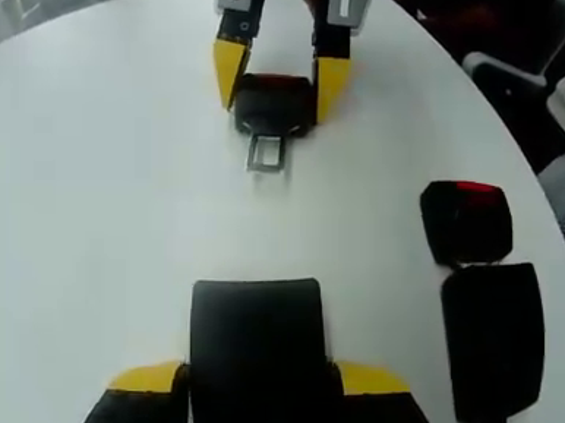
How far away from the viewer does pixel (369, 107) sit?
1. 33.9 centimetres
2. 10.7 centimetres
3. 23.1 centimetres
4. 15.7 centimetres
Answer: 3.
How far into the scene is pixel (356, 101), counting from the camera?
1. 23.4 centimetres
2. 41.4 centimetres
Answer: 1.
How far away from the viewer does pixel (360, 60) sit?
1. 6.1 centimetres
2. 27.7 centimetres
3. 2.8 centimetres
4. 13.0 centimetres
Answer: 2.
